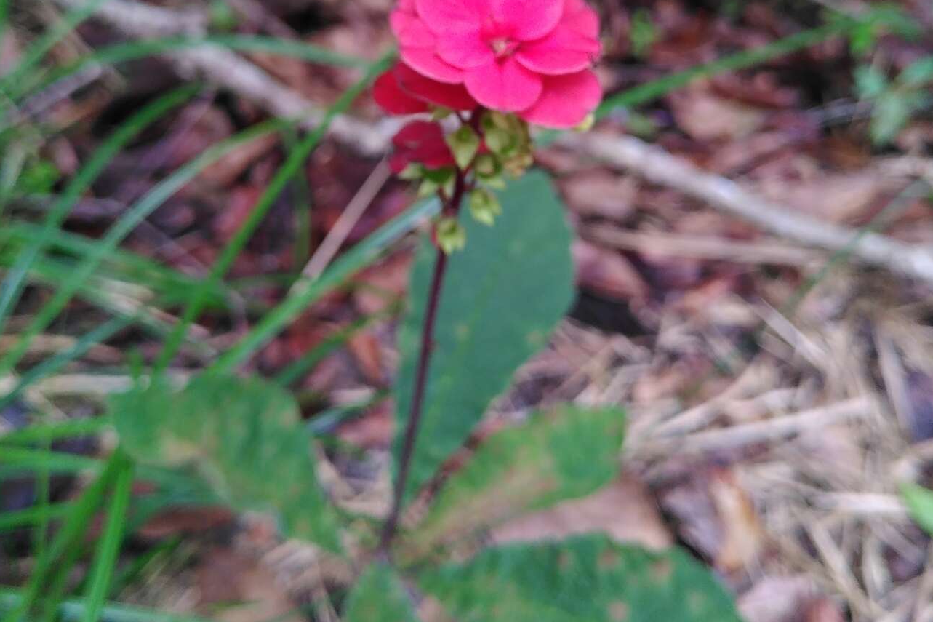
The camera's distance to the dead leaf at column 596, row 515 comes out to 302 mm.
